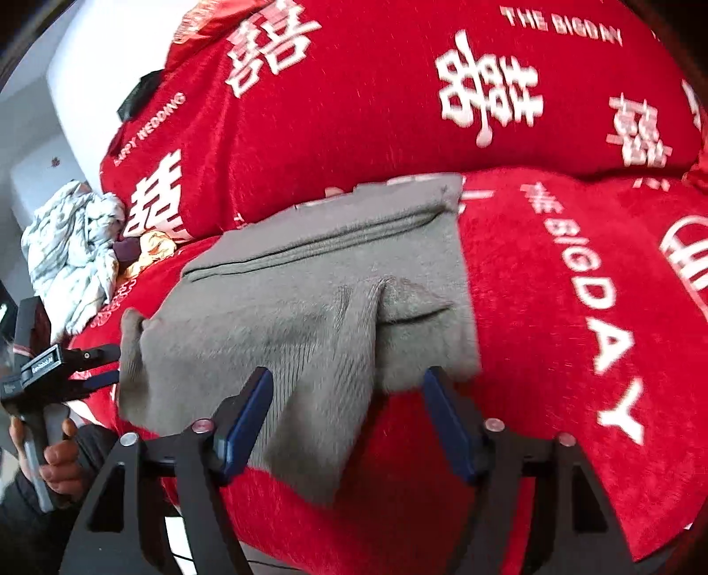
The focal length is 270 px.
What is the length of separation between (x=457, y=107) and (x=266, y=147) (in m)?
0.37

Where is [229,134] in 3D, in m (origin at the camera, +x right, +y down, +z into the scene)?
(-0.259, -0.370, 0.481)

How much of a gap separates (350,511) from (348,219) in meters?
0.26

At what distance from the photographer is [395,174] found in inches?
17.68

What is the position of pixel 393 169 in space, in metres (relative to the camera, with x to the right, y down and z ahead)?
(0.082, -0.235, 0.441)

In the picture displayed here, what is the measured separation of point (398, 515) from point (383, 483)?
0.02 metres

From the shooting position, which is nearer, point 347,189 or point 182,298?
point 182,298

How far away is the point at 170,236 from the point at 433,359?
2.710 ft

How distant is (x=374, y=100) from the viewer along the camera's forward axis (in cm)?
36.3

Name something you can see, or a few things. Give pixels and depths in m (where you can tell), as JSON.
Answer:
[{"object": "red backrest", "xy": [376, 111], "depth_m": 0.373}, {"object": "white wall", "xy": [98, 67]}, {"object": "crumpled pale cloth", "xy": [71, 257]}]

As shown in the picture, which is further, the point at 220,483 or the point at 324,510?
the point at 324,510

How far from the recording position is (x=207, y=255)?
15.93 inches

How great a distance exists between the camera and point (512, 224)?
22.8 centimetres

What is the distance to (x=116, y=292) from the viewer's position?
1.954ft

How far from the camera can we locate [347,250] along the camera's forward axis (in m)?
0.27

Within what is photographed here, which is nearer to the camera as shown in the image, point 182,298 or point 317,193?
point 182,298

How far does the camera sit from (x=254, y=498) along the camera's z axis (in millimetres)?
139

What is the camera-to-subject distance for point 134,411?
0.700ft
